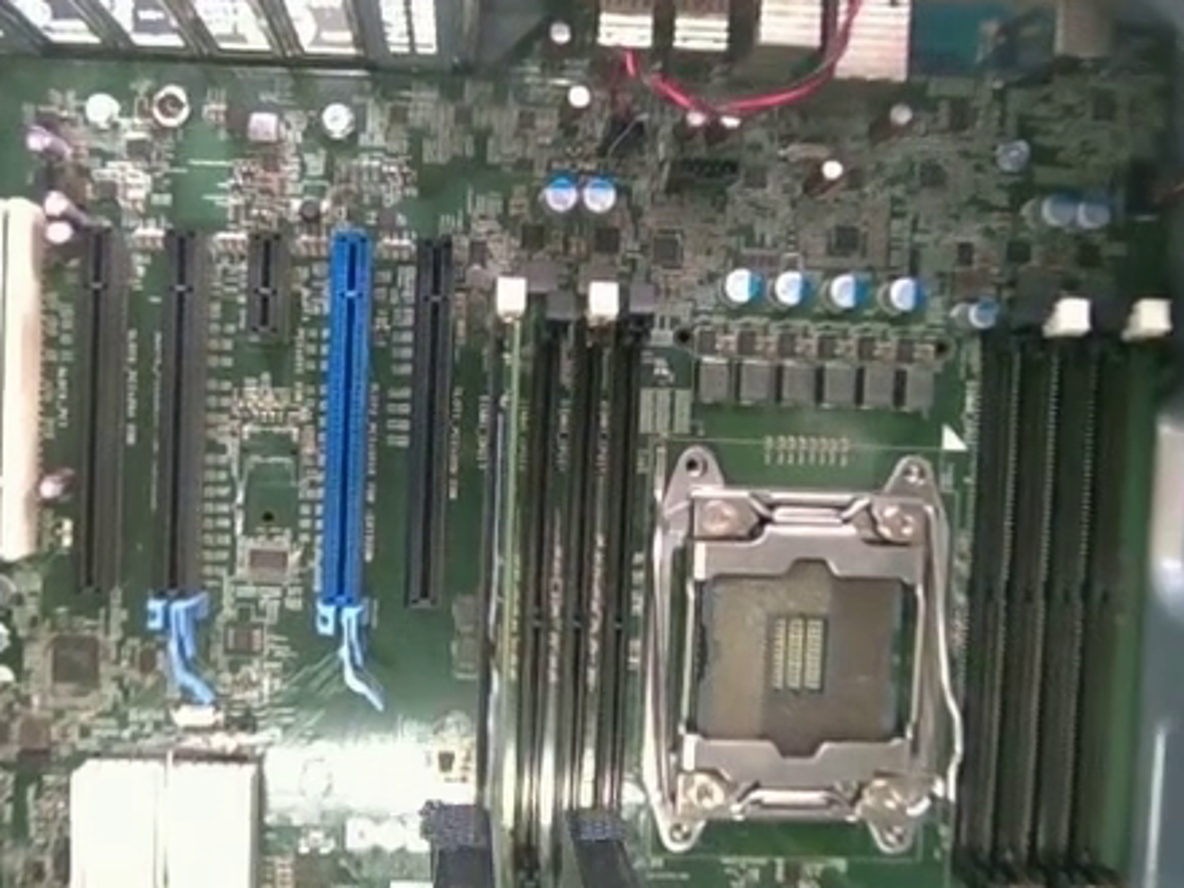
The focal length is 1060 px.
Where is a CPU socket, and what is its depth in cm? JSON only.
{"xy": [795, 633], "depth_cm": 26.9}
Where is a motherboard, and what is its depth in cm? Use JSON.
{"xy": [526, 445], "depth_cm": 26.7}
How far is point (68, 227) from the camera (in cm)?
25.4
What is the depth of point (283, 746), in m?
0.269
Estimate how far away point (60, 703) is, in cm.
26.8
